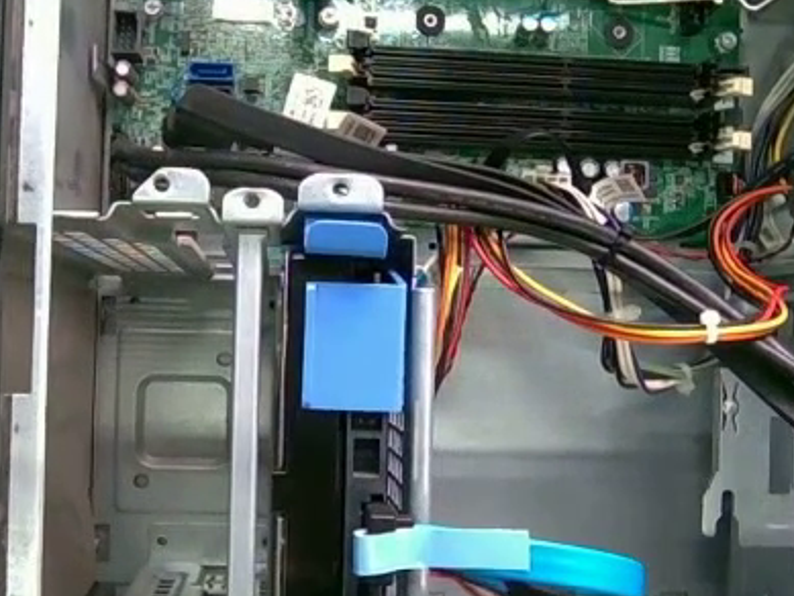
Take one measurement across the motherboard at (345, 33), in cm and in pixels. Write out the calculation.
True size ≈ 24.2 cm
Opposite edges: (111, 33), (739, 33)
Size in the image = 739 - 111 = 628 px
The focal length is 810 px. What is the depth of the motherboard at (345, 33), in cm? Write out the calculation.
Depth = focal length × true size / size in the image = 810 × 24.2 / 628 = 31.2 cm
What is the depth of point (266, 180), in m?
0.234
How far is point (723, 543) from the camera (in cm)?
33.0
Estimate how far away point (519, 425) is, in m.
0.326
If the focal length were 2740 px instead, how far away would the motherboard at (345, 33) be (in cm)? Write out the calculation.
Depth = focal length × true size / size in the image = 2740 × 24.2 / 628 = 105.6 cm
